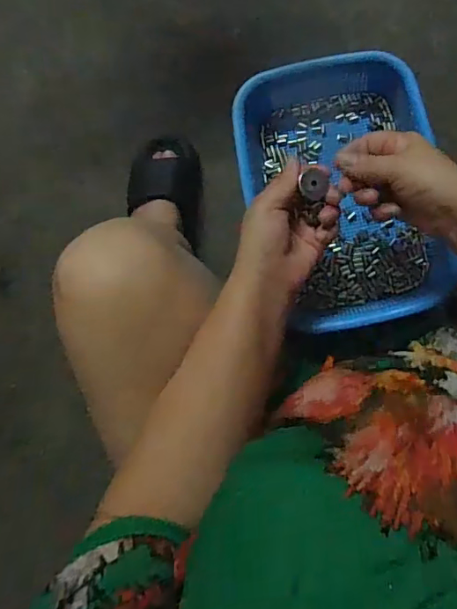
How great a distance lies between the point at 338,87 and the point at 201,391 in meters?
0.386

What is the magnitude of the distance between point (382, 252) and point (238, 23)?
1.975ft

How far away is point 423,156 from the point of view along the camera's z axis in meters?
0.378

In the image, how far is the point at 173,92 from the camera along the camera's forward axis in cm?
92.8

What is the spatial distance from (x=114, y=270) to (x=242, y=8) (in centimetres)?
71.3

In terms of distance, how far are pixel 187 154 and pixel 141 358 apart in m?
0.525

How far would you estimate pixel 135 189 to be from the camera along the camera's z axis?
2.761 ft

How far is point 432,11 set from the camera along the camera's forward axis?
2.523 feet

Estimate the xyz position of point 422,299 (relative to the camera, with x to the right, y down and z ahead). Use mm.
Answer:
(207, -9, 496)

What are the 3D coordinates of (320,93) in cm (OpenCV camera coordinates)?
(11.3, -26.1, 55.2)

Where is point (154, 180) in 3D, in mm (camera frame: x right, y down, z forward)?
(-114, -217, 830)

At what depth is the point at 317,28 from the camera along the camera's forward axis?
0.855m

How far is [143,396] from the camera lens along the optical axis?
423 mm

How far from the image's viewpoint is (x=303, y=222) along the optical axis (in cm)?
45.6

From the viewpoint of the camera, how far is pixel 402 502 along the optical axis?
26.2 centimetres

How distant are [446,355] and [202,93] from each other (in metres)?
0.699

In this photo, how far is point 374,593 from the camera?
0.704 ft

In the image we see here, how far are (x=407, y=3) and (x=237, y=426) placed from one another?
0.823 m
